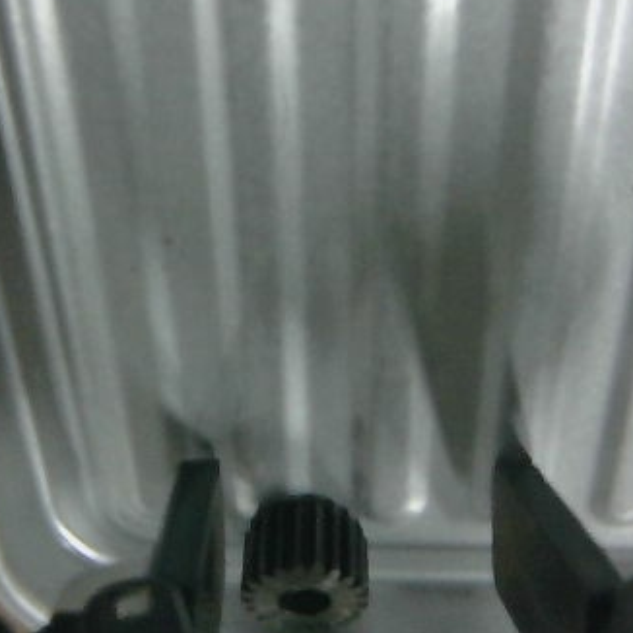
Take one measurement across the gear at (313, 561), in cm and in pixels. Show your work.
Physical span ≈ 2.1 cm
Endpoints: (243, 561), (366, 561)
Apparent span = 366 − 243 = 123 px
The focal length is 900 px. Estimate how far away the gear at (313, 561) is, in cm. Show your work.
Depth = focal length × physical span ÷ apparent span = 900 × 2.1 ÷ 123 = 15.4 cm
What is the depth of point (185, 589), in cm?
11.7
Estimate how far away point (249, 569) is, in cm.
15.1
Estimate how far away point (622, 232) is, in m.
0.128
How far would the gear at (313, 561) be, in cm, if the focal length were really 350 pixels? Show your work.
Depth = focal length × physical span ÷ apparent span = 350 × 2.1 ÷ 123 = 6.0 cm
